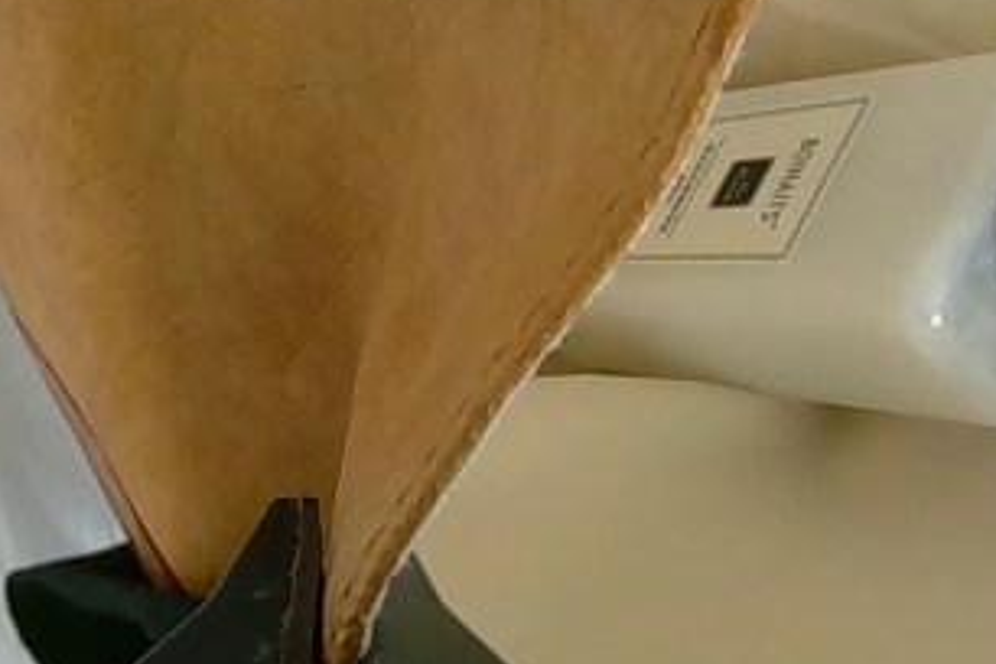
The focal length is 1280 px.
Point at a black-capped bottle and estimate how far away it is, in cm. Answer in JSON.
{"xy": [860, 239], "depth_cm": 27.0}
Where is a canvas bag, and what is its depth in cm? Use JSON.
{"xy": [340, 11], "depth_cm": 13.5}
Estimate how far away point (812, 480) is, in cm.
29.6
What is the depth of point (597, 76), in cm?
9.8
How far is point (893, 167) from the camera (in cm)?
27.5
